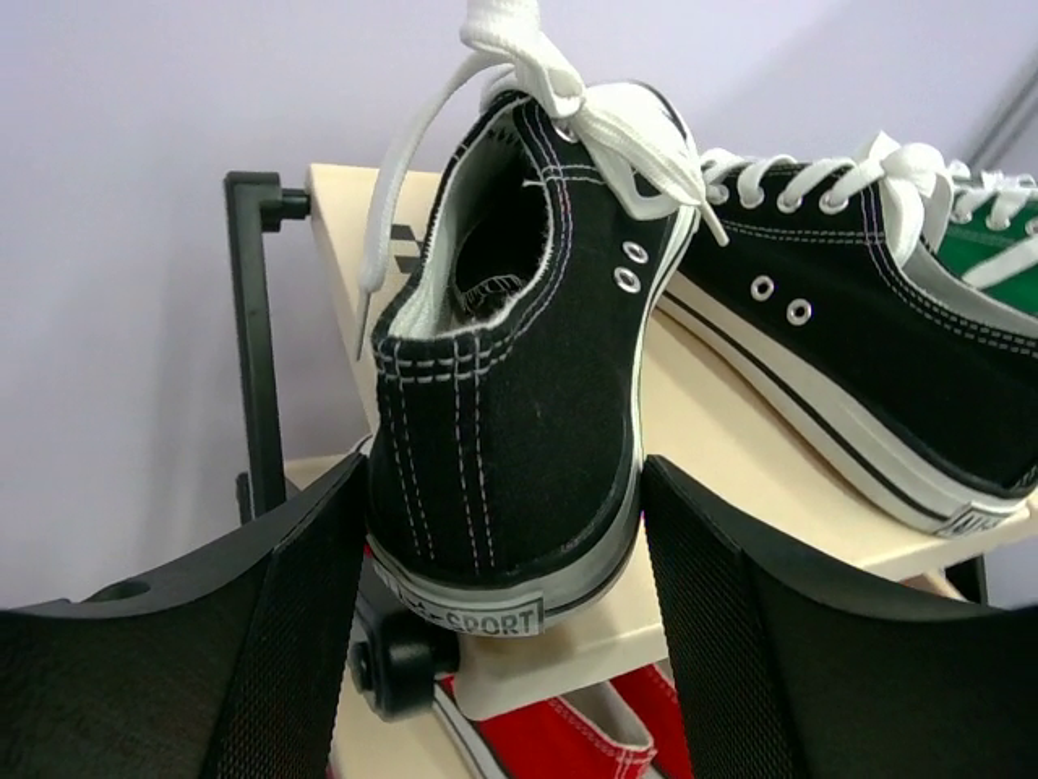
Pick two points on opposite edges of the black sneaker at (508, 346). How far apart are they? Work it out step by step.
Physical size ~ 12.6 cm
Endpoints: (452, 629), (566, 63)
Size in the image = sqrt((566 - 452)**2 + (629 - 63)**2) = 577 px
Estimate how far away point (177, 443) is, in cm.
44.7
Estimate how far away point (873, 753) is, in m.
0.060
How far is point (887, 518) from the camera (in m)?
0.216
